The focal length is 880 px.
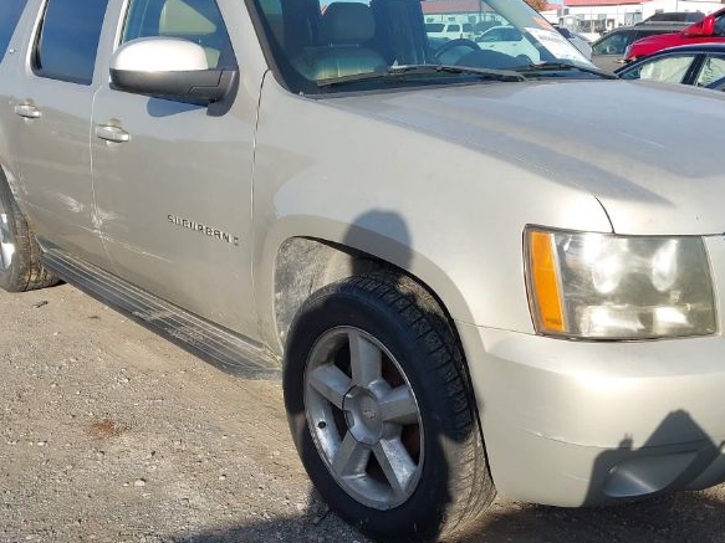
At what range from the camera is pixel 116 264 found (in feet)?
13.2

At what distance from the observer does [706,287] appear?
2138mm

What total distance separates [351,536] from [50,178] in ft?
8.02

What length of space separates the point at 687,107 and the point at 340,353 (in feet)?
4.64

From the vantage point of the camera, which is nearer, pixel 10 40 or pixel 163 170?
pixel 163 170

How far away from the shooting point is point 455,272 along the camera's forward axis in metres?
2.27

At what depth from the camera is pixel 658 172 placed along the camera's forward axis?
2241mm

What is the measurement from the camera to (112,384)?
13.4ft

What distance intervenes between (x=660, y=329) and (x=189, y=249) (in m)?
1.85

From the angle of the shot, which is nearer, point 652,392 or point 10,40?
point 652,392

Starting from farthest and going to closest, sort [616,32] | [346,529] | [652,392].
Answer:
1. [616,32]
2. [346,529]
3. [652,392]

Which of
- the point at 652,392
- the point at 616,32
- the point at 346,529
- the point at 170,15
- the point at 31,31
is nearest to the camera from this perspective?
the point at 652,392

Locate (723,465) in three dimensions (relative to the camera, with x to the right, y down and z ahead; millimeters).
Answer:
(953, 513, 2260)

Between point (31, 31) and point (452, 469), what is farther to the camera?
point (31, 31)

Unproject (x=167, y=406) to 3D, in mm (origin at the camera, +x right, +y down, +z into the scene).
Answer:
(-840, 586, 3834)

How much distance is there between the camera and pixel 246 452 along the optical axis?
3.39m

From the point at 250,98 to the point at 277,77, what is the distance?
12 cm

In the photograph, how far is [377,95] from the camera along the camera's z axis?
9.65 ft

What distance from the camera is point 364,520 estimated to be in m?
2.72

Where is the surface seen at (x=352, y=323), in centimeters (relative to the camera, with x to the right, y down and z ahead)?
(-3, 15, 257)

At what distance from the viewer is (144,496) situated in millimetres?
3111

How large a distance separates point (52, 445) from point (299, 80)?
1756 mm

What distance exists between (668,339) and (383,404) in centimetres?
86
